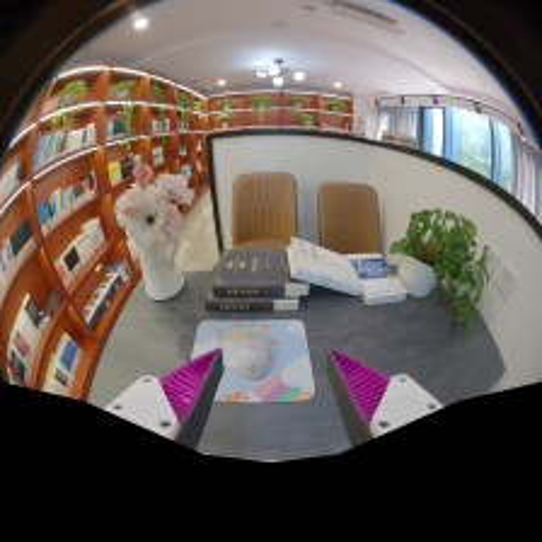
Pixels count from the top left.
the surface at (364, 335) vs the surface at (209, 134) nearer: The surface at (364, 335).
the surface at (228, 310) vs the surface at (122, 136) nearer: The surface at (228, 310).
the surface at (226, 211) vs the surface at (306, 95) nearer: The surface at (226, 211).
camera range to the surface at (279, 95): 3.22 meters.
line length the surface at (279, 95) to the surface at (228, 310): 4.59 meters.
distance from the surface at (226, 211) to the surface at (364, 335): 1.32 meters.
